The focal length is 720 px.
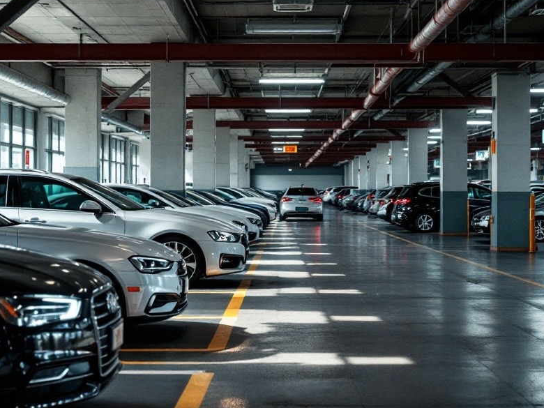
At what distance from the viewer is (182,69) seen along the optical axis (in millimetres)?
18284

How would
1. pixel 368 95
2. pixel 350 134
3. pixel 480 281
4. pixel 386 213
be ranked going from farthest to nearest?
1. pixel 350 134
2. pixel 386 213
3. pixel 368 95
4. pixel 480 281

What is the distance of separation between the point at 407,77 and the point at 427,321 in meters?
16.1

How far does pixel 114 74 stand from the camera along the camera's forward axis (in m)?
23.8

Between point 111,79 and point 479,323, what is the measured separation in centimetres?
1941

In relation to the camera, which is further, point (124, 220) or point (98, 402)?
point (124, 220)

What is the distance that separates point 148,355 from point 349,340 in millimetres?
1881

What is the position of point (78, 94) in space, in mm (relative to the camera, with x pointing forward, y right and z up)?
(22086, -5935, 3358)

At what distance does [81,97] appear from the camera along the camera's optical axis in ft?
72.2

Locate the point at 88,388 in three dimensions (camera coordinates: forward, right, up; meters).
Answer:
(3.90, -0.99, -0.99)

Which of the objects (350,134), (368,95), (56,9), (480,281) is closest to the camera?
(480,281)

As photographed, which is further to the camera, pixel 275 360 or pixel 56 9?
pixel 56 9

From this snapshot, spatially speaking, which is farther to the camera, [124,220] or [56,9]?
[56,9]

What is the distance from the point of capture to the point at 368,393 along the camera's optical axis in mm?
5002

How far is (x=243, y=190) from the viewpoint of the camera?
31.2m

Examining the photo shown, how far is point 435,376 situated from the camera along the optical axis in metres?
5.48

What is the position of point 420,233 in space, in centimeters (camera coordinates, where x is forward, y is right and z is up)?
(2423, 497, -100)

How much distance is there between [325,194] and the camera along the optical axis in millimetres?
63158

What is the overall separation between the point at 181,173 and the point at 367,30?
5.81 m

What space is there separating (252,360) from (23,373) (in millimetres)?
2644

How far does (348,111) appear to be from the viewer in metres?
32.8

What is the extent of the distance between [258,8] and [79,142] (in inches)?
349

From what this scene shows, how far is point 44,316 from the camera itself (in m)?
3.72
